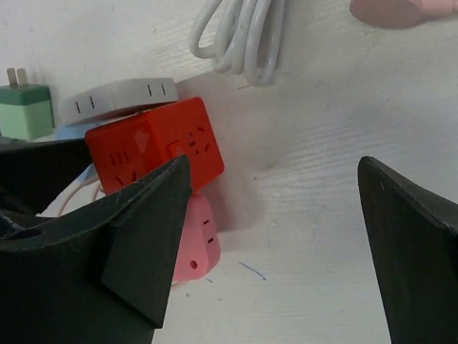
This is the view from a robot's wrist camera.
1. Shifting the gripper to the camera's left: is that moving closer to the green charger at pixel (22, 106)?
yes
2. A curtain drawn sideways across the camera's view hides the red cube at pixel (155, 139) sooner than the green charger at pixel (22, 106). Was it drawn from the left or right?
right
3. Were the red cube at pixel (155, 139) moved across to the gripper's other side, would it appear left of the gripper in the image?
no
